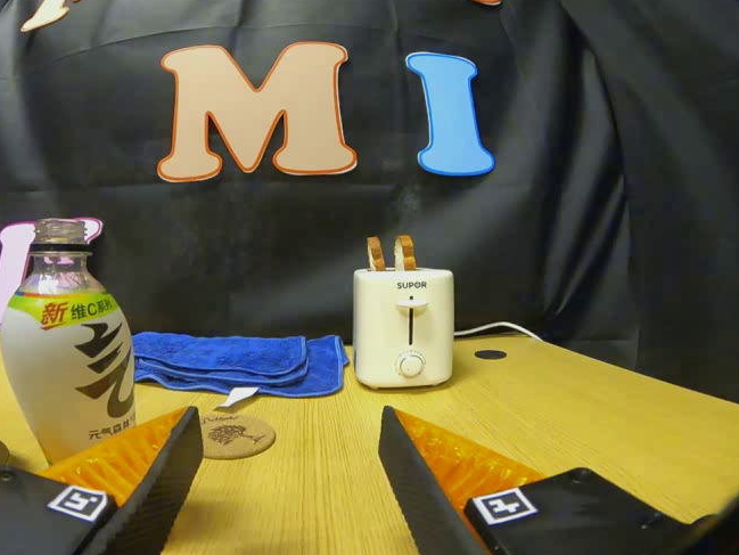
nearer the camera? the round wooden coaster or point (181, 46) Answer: round wooden coaster
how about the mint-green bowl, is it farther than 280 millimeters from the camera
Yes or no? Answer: can't see any mint-green bowl
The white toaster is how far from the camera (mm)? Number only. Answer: 485
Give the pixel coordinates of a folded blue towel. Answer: (236, 359)
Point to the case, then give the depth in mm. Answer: case not visible
